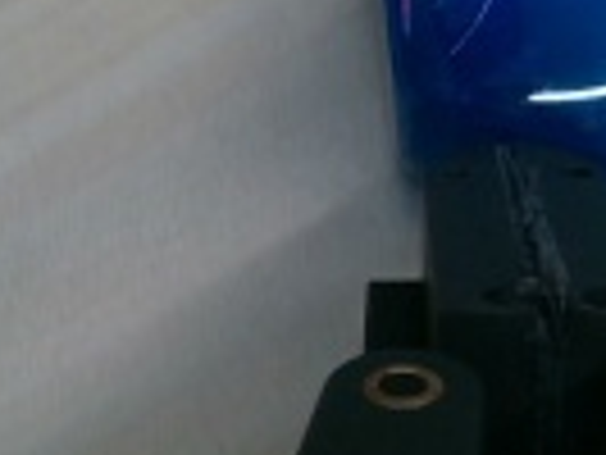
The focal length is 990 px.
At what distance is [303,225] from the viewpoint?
0.132 meters

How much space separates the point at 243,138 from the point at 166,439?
40mm

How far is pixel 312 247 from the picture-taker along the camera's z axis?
0.131 m

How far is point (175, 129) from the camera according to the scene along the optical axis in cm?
13.8

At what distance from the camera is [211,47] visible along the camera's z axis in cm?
14.1

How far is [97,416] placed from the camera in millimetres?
127

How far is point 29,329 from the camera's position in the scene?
0.431 ft

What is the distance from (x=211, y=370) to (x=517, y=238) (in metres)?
0.055

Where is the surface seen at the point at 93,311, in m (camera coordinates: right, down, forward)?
(-0.026, 0.011, 0.131)

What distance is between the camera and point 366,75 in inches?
5.42

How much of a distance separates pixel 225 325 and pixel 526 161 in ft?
0.160

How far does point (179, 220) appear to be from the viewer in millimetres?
134

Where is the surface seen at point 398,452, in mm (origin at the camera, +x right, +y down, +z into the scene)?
(6, 15, 65)

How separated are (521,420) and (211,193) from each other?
6.7 centimetres

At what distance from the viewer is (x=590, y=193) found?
0.090 meters

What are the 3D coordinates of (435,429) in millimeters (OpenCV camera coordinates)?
(9, 14, 67)

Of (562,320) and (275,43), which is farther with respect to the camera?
(275,43)

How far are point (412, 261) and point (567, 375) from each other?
5.3cm
